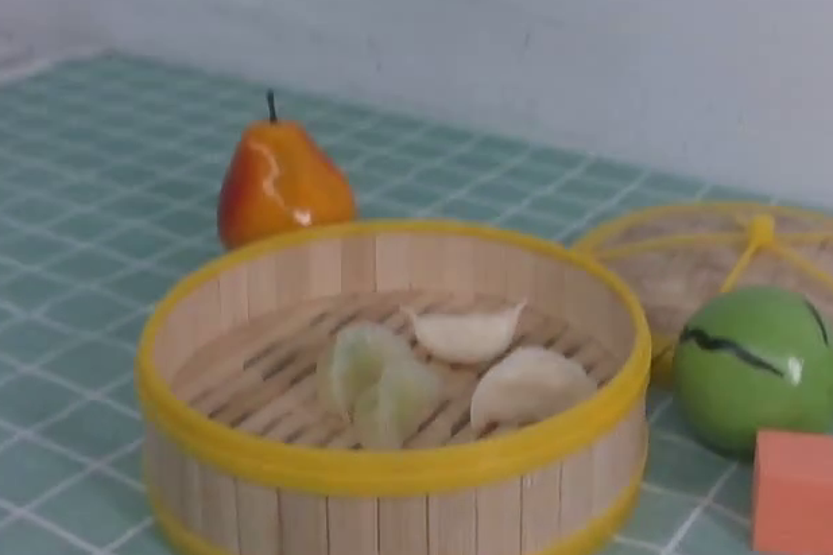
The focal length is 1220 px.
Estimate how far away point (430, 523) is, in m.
0.459
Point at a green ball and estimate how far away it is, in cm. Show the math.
Position in the image: (763, 367)
Edges: (733, 290), (776, 428)
Size in the image = sqrt((776 - 733)^2 + (428 - 290)^2) = 145 px
True size ≈ 6.7 cm
Depth = focal length * true size / size in the image = 1220 * 6.7 / 145 = 56.4 cm
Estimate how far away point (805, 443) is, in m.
0.516
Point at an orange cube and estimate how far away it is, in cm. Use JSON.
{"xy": [798, 461], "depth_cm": 50.5}
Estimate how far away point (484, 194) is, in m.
0.878
